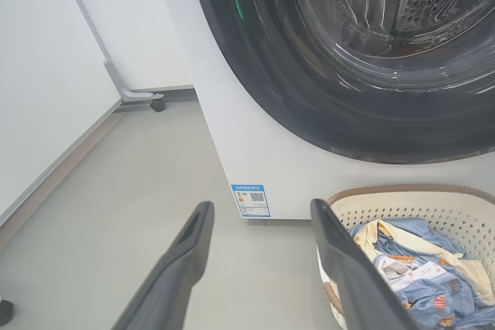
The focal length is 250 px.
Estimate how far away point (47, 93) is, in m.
0.725
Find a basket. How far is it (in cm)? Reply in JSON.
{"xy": [438, 189], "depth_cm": 36.7}
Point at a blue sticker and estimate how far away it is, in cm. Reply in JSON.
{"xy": [251, 200], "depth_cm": 46.5}
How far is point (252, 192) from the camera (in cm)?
45.3
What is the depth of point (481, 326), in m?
0.303
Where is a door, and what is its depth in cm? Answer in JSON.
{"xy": [338, 123], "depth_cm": 30.7}
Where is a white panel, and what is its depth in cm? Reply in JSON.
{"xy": [10, 114], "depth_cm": 64.3}
